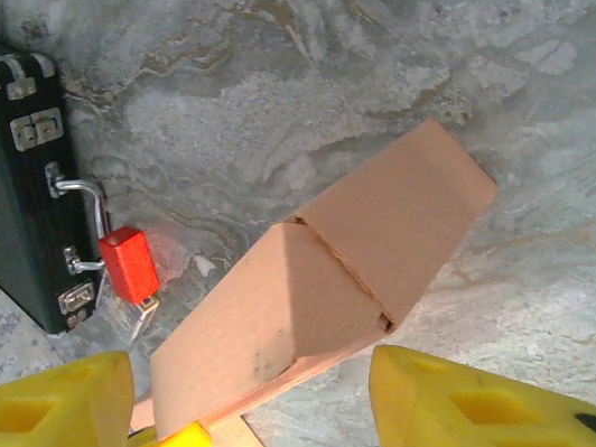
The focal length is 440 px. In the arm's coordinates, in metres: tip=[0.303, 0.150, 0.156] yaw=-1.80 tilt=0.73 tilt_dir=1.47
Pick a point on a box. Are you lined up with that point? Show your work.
Box: pixel (357, 260)
Where the gripper would land if it went straight down: (325, 299)
Offset right in the image: about 0.000 m
Offset up in the image: about 0.003 m
Image right, in the arm's axes = (cos(yaw), sin(yaw)) = (cos(-1.80), sin(-1.80)) = (-0.227, -0.974)
Image up, in the arm's axes = (-sin(yaw), cos(yaw)) = (0.974, -0.227)
Move = offset right * image right + offset up * image up = 0.000 * (-0.227, -0.974) + 0.003 * (0.974, -0.227) = (0.003, -0.001) m
Goal = tip + move = (0.303, 0.150) + (0.003, -0.001) = (0.306, 0.149) m
Length of the move = sqrt(0.003^2 + (-0.001)^2) = 0.003 m
Lined up (within 0.02 m)? 0.003 < 0.02, so yes
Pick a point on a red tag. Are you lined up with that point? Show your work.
Red tag: pixel (128, 262)
Where the gripper would land if it went straight down: (325, 299)
Offset right in the image: about -0.233 m
Offset up in the image: about -0.149 m (measured in the arm's xy plane; from this camera angle, the point appears above the landing spot)
Image right, in the arm's axes = (cos(yaw), sin(yaw)) = (cos(-1.80), sin(-1.80)) = (-0.227, -0.974)
Image up, in the arm's axes = (-sin(yaw), cos(yaw)) = (0.974, -0.227)
Move = offset right * image right + offset up * image up = -0.233 * (-0.227, -0.974) + (-0.149) * (0.974, -0.227) = (-0.092, 0.261) m
Goal = tip + move = (0.303, 0.150) + (-0.092, 0.261) = (0.211, 0.411) m
Length of the move = sqrt((-0.092)^2 + 0.261^2) = 0.277 m
Lined up (within 0.02 m)? 0.277 >= 0.02, so no
